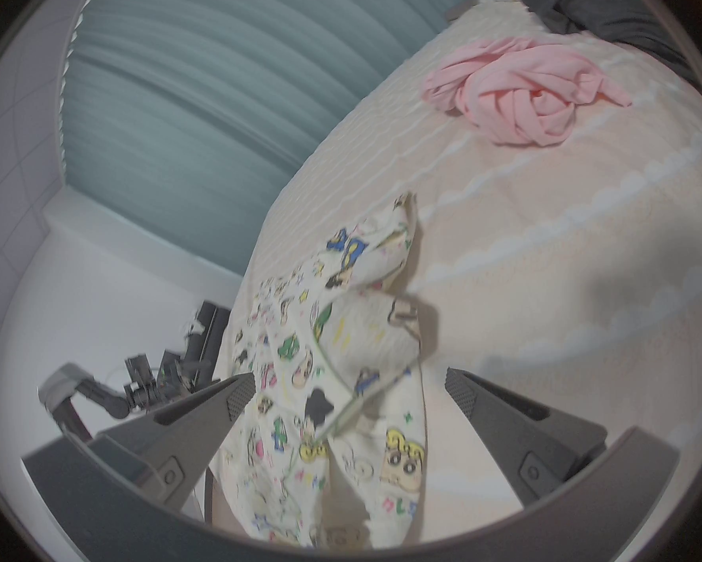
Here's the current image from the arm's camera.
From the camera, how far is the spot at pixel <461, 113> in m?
0.210 m from the camera.

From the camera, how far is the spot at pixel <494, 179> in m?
0.150 m from the camera.

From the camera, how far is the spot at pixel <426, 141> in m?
0.250 m from the camera.

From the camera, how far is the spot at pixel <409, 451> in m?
0.118 m from the camera.

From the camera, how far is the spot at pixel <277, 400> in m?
0.264 m from the camera.

